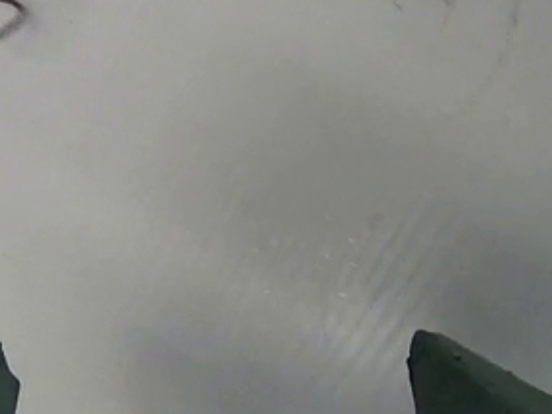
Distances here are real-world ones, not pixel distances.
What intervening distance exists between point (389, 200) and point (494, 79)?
39mm

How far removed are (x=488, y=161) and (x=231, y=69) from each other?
7.3 cm

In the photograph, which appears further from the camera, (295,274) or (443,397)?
(295,274)

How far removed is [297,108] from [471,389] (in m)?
0.106

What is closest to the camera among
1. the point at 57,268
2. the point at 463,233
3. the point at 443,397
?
the point at 443,397

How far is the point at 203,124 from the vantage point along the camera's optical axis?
0.212 metres

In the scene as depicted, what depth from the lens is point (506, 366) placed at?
18.5cm

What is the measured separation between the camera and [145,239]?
0.211 m

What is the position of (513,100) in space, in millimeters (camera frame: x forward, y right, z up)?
(194, 58, 26)

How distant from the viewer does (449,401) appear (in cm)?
12.9

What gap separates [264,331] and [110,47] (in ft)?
0.307

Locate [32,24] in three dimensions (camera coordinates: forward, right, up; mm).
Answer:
(229, -74, 55)

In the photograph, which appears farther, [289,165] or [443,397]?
[289,165]

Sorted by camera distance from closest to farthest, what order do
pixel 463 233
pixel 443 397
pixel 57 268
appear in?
pixel 443 397 → pixel 463 233 → pixel 57 268

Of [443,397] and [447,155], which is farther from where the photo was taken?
[447,155]

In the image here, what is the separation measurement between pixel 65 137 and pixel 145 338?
2.51 inches

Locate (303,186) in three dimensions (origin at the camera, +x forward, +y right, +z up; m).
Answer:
(0.203, 0.007, 0.005)

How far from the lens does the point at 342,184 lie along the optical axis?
0.658 feet

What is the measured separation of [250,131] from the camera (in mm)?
208

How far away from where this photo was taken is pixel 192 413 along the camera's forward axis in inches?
7.88

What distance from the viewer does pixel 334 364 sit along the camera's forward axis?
19.4cm

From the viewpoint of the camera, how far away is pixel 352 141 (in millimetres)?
202

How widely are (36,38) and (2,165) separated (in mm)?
39
